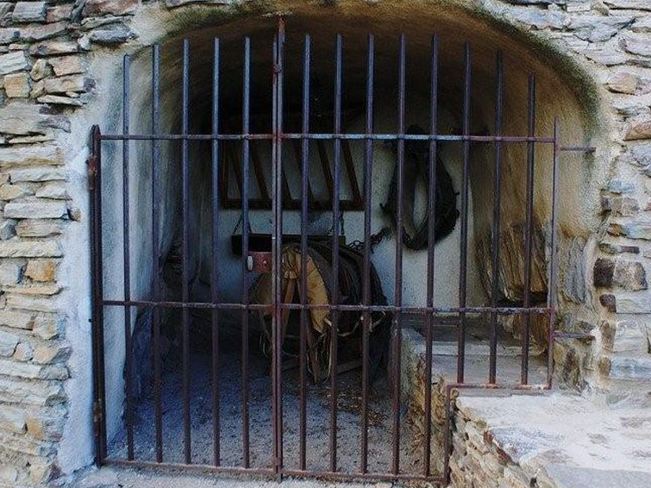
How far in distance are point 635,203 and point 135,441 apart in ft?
8.98

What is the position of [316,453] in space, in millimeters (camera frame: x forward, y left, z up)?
(3403, 40, -1095)

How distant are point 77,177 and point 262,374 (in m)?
2.22

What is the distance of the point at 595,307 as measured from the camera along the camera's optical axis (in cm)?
274

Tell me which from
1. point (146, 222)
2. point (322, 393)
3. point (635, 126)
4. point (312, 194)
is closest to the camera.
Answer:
point (635, 126)

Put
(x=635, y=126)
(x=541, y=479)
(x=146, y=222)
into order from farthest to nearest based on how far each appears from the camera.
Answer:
(x=146, y=222), (x=635, y=126), (x=541, y=479)

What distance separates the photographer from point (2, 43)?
121 inches

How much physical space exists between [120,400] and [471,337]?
2.03 m

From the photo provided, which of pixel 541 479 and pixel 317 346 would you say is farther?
pixel 317 346

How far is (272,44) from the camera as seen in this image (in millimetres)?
3550

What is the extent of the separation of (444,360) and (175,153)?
7.00 feet

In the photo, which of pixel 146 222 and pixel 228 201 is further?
pixel 228 201

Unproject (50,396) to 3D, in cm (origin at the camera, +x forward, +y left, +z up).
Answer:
(296, 119, -66)

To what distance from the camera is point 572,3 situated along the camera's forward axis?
2.64 meters

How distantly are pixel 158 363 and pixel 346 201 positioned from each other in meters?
2.64

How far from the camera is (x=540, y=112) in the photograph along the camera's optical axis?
318 centimetres

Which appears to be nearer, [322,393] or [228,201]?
[322,393]

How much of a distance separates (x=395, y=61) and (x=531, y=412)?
2276mm

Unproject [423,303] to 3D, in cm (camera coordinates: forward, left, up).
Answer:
(508, -79, -47)

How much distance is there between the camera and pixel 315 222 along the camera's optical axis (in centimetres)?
538

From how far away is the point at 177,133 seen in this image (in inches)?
166

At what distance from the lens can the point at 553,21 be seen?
2.63 meters

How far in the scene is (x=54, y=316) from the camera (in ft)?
9.65
